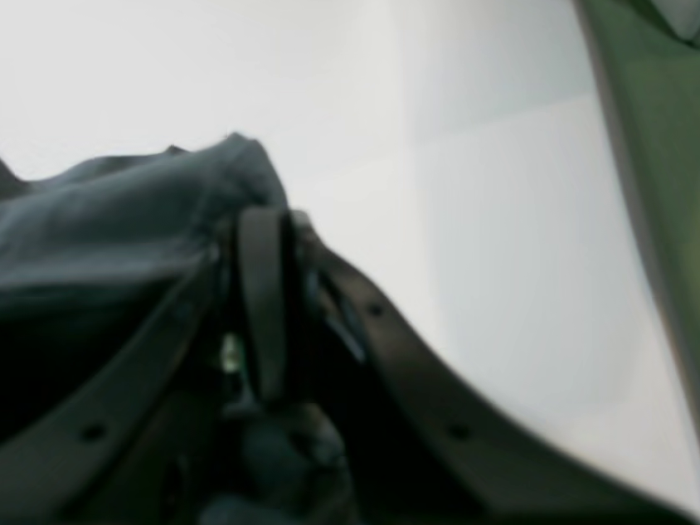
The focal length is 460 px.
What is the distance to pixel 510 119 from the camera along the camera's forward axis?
28.9cm

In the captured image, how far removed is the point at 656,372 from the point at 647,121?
15.5 cm

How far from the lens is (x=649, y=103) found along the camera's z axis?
0.292 m

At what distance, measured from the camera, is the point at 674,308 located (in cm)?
21.3

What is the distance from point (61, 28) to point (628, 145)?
43.4 centimetres

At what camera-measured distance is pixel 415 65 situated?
0.325 metres

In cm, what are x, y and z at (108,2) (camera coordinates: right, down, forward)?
(-22.0, -23.7, 39.3)

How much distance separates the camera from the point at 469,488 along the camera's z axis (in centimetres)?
5.1

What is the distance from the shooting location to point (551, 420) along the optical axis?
18.5 centimetres

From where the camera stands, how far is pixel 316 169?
265 mm

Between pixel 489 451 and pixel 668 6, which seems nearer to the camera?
pixel 489 451

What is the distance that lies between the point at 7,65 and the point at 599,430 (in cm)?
46.1

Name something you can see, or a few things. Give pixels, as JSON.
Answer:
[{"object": "fabric", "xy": [83, 219]}]

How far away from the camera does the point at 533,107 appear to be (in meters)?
0.296

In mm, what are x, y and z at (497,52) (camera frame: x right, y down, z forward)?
(97, -142, 332)

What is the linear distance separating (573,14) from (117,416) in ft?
1.340

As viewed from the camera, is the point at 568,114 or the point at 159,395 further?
the point at 568,114

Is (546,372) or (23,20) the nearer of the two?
(546,372)
